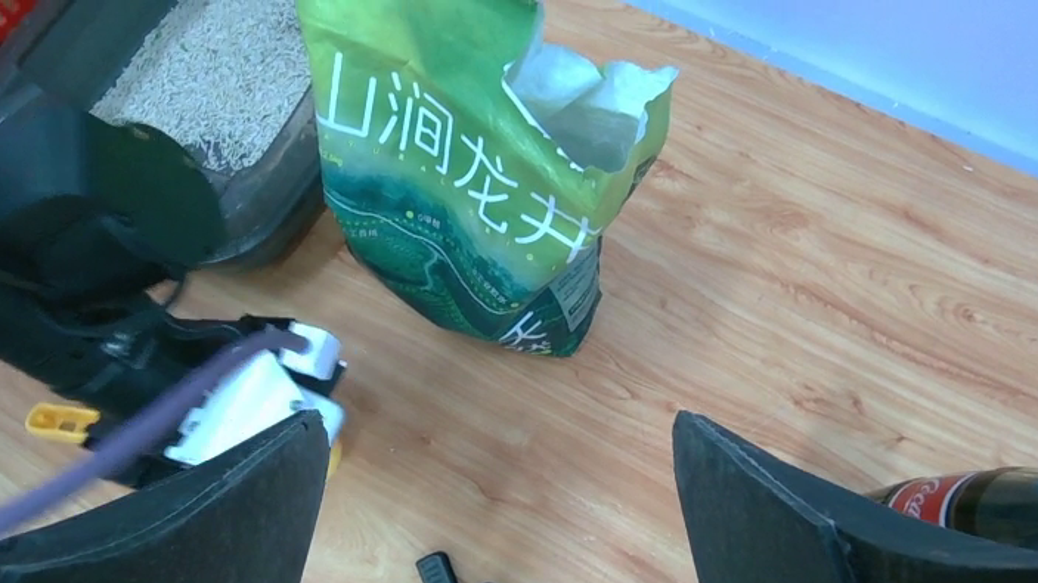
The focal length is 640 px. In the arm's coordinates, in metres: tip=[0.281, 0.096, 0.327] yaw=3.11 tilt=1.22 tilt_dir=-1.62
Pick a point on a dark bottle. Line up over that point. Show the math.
Dark bottle: at (1026, 509)
Going straight down, the gripper lands at: (481, 527)
Error right in the picture ≈ 0.222 m
Error up in the picture ≈ -0.009 m, ignoring height (the point only appears above the landing spot because of the viewpoint)
Picture right, in the arm's axes = (cos(yaw), sin(yaw)) = (cos(3.11), sin(3.11)) = (-1.000, 0.032)
Picture up, in the arm's axes = (-sin(yaw), cos(yaw)) = (-0.032, -1.000)
Move = error right × picture right + error up × picture up = 0.222 × (-1.000, 0.032) + (-0.009) × (-0.032, -1.000) = (-0.222, 0.016) m
New position = tip + move = (0.281, 0.096) + (-0.222, 0.016) = (0.059, 0.112) m
Distance to move = √((-0.222)² + 0.016²) = 0.223 m
Lined up already (within 0.02 m)? 0.223 ≥ 0.02, so no
